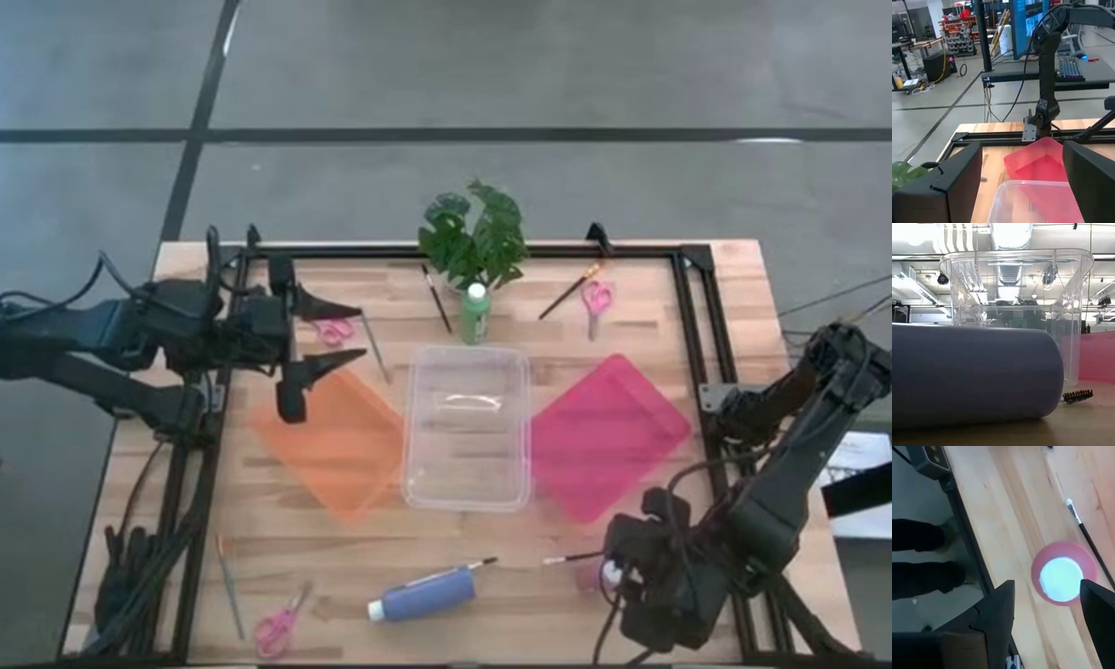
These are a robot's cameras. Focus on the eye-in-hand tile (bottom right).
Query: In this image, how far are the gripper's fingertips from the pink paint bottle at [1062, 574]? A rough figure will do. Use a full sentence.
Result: The gap from the gripper tips to the pink paint bottle at [1062, 574] is around 22 mm.
